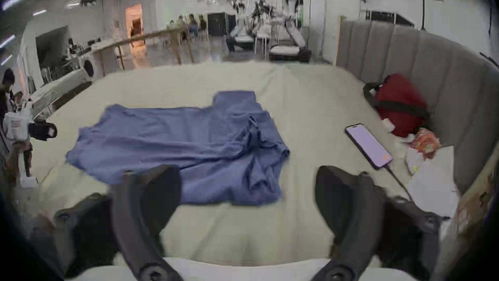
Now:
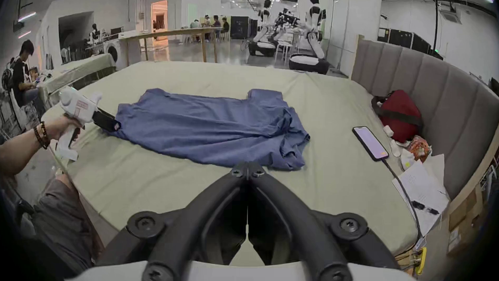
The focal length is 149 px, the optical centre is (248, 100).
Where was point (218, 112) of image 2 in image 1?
[174, 128]
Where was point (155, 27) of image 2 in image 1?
[132, 33]
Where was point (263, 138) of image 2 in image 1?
[225, 162]
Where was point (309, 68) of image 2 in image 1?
[290, 58]
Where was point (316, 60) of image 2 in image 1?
[297, 49]
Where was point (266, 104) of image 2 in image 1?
[233, 111]
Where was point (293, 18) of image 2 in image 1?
[268, 7]
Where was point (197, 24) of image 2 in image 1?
[173, 26]
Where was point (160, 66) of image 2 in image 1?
[125, 76]
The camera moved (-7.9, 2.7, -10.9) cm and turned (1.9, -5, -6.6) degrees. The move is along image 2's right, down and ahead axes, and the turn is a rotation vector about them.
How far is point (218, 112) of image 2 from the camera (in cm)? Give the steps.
In image 1: (174, 128)
Lens distortion: too large to triangulate
Estimated depth ≈ 49.8 cm
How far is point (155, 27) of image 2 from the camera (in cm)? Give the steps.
In image 1: (132, 33)
Lens distortion: too large to triangulate
Estimated depth ≈ 621.9 cm
